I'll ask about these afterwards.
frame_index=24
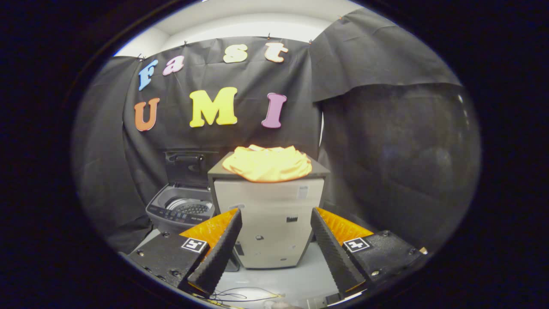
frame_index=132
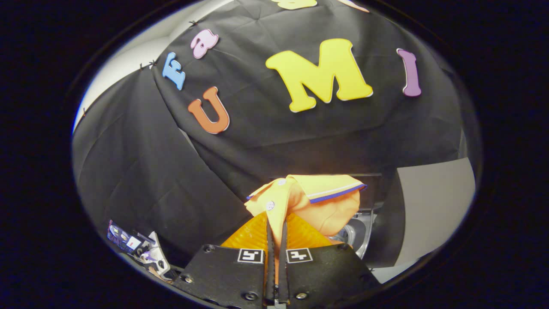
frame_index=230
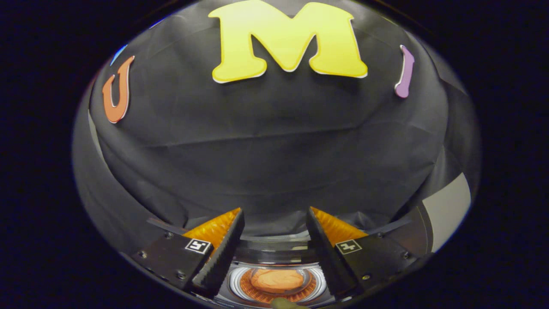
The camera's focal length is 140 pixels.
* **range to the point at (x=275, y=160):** 17.2 in
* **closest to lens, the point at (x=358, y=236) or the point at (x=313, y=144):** the point at (x=358, y=236)
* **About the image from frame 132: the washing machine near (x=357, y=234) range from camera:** 14.0 in
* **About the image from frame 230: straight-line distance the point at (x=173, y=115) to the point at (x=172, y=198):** 23.9 in
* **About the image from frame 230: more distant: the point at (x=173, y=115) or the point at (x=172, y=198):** the point at (x=172, y=198)
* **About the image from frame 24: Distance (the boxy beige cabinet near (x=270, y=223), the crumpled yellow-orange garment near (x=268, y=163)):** 10.6 in
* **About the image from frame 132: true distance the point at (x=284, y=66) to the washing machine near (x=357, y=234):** 30.6 in
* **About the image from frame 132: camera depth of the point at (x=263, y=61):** 17.2 in
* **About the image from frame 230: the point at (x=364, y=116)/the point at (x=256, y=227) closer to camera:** the point at (x=364, y=116)
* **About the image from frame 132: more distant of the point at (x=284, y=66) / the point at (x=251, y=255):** the point at (x=284, y=66)
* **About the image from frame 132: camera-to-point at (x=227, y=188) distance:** 41.9 in
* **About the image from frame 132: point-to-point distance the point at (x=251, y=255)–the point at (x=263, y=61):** 25.1 in
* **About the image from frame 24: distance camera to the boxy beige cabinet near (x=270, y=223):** 18.2 in
